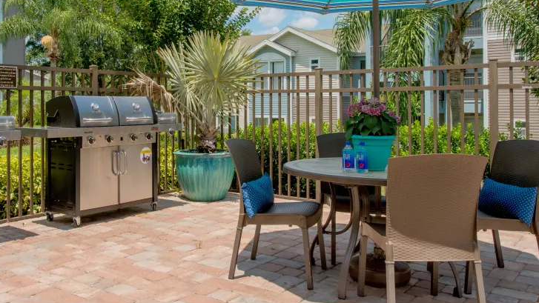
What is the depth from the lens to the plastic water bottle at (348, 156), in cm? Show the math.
Opposite edges: (347, 140), (348, 172)
True span across the view ≈ 20.6 cm
Span in pixels = √((348 - 347)² + (172 - 140)²) = 32 px
Focal length ≈ 530 px
Depth = focal length · true span / span in pixels = 530 · 20.6 / 32 = 341.2 cm
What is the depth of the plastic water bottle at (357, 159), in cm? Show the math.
Opposite edges: (361, 142), (360, 172)
True span across the view ≈ 20.2 cm
Span in pixels = √((361 - 360)² + (172 - 142)²) = 30 px
Depth = focal length · true span / span in pixels = 530 · 20.2 / 30 = 356.9 cm
